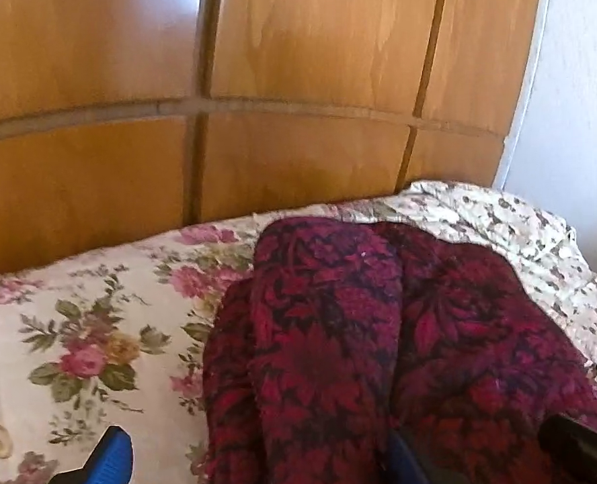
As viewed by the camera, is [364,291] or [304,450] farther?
[364,291]

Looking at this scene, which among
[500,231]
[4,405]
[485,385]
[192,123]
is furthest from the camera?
[500,231]

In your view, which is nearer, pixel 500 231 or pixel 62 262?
pixel 62 262

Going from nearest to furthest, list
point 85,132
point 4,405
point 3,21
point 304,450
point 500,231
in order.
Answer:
point 304,450 → point 4,405 → point 3,21 → point 85,132 → point 500,231

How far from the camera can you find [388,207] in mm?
653

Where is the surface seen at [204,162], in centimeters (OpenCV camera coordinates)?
(-11.6, -10.2, 50.8)

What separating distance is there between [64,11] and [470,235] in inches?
24.88

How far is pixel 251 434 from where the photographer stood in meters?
0.144

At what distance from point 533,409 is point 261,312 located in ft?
0.410

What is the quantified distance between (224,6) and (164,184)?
230mm

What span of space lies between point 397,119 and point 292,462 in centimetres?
66.8

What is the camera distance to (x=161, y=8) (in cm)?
37.8

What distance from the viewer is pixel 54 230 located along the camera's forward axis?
16.28 inches

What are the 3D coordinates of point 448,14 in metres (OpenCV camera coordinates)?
(0.274, -0.424, 0.635)

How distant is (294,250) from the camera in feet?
0.617

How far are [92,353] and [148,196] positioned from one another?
0.831 ft

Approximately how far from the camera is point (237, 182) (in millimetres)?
554

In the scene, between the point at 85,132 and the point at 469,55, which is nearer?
the point at 85,132

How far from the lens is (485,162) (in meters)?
0.956

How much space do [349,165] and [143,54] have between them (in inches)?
14.93

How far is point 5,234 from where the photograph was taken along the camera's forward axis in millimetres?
374

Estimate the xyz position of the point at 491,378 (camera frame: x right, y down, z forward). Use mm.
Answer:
(83, 54, 156)

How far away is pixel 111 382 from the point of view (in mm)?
248
